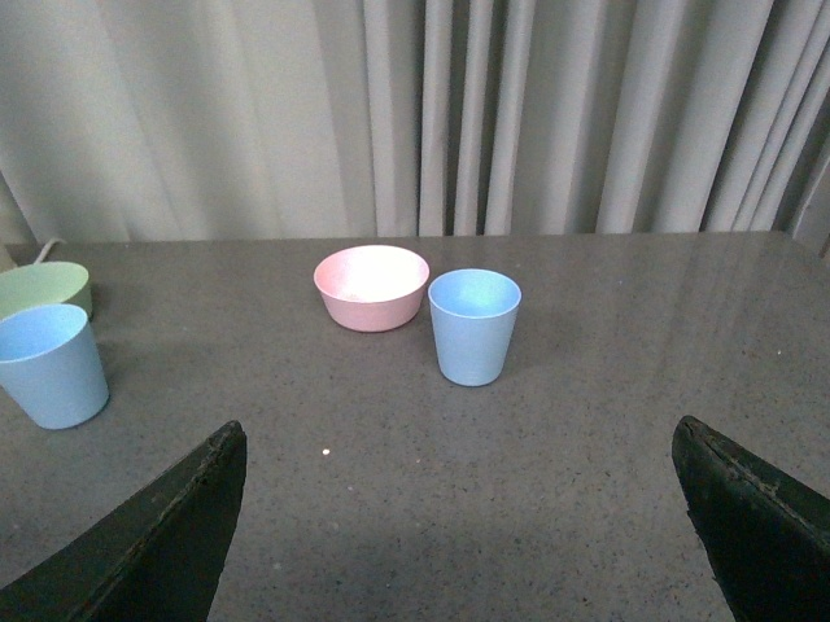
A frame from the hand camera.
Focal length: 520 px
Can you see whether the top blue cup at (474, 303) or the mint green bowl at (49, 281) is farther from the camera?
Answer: the mint green bowl
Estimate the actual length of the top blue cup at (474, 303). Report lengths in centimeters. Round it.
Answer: 10 cm
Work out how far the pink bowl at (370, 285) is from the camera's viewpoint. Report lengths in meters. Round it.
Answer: 0.59 m
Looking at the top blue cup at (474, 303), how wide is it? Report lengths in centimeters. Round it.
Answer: 6 cm
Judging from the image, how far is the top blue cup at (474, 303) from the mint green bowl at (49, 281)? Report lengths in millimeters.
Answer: 481 mm
